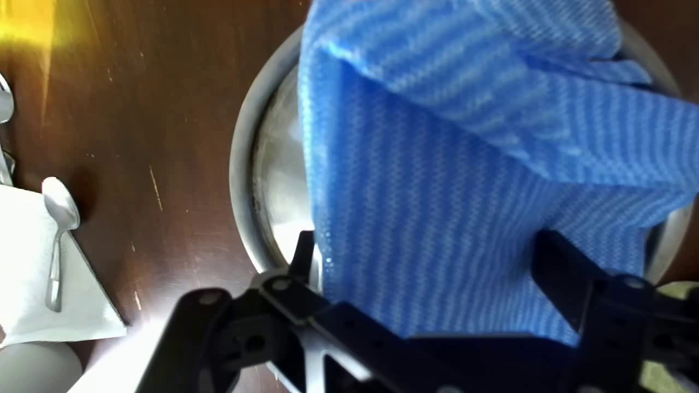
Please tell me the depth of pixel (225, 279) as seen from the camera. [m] That's 0.338 m.
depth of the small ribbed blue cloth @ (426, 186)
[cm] Somewhere near 13.4 cm.
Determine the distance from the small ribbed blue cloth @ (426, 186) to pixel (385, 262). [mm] Close to 29 mm.
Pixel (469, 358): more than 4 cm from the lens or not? Yes.
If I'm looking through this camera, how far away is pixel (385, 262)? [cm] Approximately 13.6 cm.
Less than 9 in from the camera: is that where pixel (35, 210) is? No.
